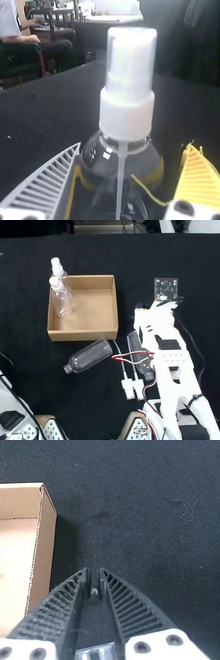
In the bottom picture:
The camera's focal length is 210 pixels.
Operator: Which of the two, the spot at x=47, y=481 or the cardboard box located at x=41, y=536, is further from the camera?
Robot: The spot at x=47, y=481
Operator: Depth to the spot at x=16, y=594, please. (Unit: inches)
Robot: 8.1 in
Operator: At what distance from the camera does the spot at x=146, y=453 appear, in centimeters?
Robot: 27.8 cm
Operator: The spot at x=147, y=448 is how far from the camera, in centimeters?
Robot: 28.1 cm
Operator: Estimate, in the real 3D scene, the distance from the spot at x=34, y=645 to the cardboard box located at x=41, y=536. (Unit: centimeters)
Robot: 12.3 cm
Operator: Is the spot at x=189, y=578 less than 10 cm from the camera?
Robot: No
